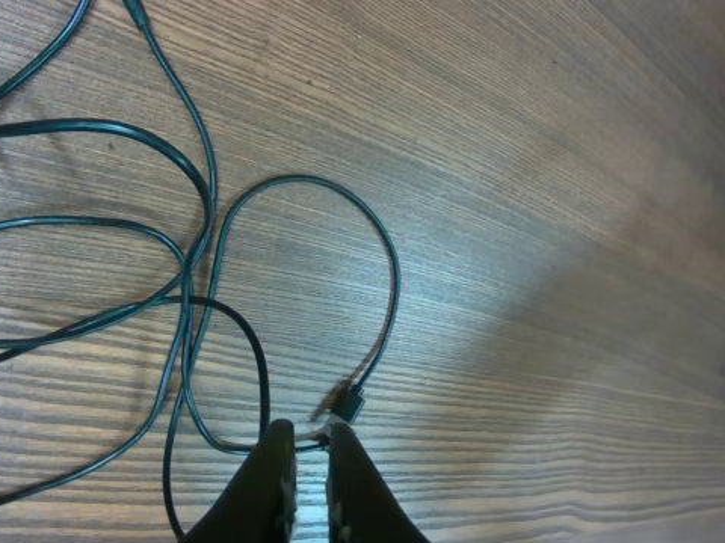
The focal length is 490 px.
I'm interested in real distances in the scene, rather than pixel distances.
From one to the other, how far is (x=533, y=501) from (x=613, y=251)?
0.227 metres

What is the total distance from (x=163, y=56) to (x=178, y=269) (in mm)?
95

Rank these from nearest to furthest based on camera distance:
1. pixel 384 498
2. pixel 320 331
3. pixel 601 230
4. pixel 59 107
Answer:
1. pixel 384 498
2. pixel 59 107
3. pixel 320 331
4. pixel 601 230

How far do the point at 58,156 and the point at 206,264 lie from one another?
7.9 centimetres

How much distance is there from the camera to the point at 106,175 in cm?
20.1

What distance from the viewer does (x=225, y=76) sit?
223mm

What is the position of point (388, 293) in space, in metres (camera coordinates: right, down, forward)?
(0.015, 0.013, 0.302)

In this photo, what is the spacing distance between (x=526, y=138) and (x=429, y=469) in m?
0.242

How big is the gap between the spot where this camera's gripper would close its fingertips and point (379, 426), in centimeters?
23.4

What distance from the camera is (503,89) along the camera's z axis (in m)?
0.328

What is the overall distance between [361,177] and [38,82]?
0.526 feet

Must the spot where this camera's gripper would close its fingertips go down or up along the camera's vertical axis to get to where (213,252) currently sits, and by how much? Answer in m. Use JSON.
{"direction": "up", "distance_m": 0.043}

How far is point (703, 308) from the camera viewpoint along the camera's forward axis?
0.555 m

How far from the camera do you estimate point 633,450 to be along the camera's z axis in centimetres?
52.4

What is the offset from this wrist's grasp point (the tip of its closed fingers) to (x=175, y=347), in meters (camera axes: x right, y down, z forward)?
(-0.080, 0.003, 0.135)

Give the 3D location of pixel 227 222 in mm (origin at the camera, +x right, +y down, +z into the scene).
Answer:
(-66, -24, 234)

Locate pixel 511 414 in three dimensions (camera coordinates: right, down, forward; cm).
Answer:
(11.5, 11.2, 39.5)

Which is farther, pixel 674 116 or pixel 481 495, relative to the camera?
pixel 674 116

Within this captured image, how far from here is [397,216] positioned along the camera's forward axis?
0.296 m

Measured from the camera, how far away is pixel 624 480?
524 mm

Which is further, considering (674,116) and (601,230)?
(674,116)

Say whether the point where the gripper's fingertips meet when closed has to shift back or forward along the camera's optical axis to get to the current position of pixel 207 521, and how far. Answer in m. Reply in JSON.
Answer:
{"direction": "back", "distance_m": 0.038}

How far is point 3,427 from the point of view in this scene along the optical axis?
0.636ft

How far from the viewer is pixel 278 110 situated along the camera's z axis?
242 mm

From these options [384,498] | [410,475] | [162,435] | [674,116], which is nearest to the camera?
[384,498]

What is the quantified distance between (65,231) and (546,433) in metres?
0.394
